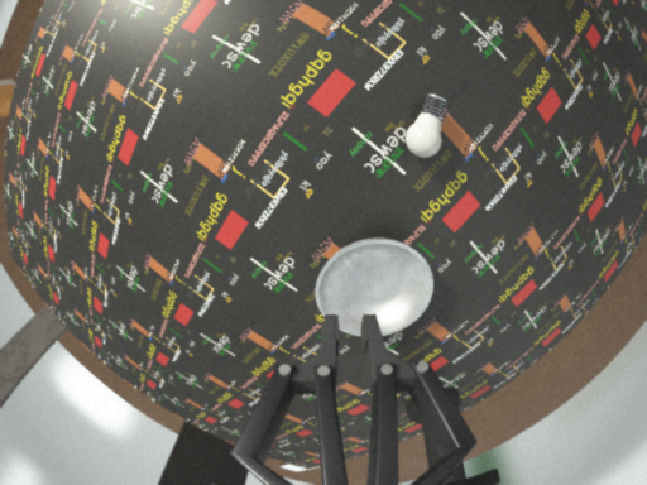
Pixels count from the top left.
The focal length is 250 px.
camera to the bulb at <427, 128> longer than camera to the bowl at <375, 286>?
No
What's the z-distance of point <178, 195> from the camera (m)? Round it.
Estimated at 0.22 m.
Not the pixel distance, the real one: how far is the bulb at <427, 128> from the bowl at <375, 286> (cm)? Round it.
About 15 cm apart.
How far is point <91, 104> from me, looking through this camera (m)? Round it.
0.17 m or so.
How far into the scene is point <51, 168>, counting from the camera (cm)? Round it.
Roughly 21 cm from the viewpoint.
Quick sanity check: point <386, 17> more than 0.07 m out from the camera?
Yes
